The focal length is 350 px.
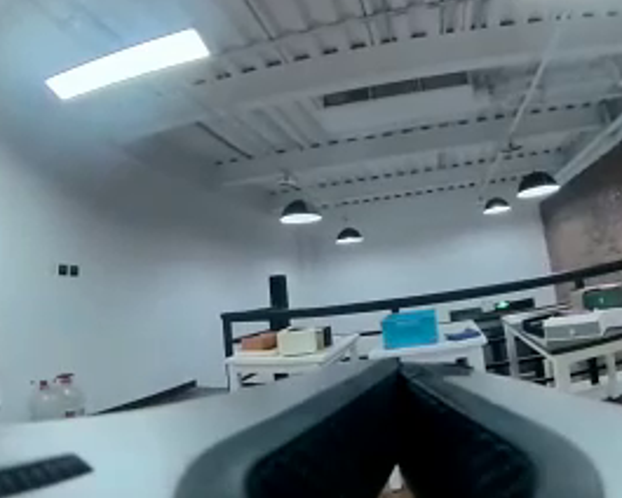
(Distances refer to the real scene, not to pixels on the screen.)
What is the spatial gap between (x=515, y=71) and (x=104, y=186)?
167.50 inches

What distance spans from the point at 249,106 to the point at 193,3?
1.00 metres

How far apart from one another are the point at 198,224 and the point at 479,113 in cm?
395.9

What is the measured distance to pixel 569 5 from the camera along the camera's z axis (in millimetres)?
1767

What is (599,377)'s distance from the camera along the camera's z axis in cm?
206.4

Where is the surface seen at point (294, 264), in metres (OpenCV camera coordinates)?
(-0.257, 0.238, 5.613)

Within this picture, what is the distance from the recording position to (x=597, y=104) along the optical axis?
3.29 m

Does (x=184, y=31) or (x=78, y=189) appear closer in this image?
(x=184, y=31)

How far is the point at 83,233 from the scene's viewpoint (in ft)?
10.76

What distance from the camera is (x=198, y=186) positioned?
4945mm

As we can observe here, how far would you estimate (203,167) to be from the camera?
16.616 feet

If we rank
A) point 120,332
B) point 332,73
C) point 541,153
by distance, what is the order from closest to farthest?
point 332,73 < point 120,332 < point 541,153

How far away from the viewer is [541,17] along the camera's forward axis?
197.9 centimetres

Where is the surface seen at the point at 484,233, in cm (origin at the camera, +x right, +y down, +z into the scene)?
(239.0, -15.9, 453.4)

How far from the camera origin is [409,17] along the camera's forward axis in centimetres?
215.0

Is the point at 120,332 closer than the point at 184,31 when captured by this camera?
No

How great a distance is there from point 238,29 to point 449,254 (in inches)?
150.42

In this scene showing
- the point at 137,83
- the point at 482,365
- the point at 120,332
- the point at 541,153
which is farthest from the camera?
the point at 541,153

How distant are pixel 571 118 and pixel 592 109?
1.123ft

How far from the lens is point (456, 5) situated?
6.509 ft

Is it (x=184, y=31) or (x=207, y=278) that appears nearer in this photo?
(x=184, y=31)

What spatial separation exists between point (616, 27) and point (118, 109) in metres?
4.78

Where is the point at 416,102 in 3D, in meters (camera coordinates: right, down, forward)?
(0.908, -1.298, 2.854)
